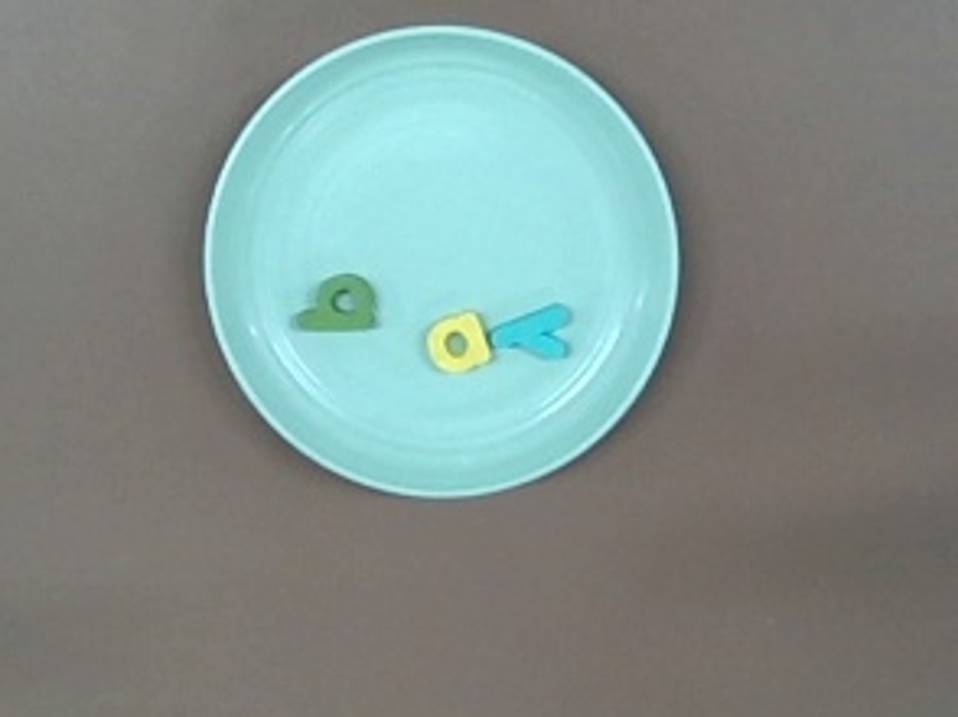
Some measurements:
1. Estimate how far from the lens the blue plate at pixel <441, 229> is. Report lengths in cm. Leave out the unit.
54.6
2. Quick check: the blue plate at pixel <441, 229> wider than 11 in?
no
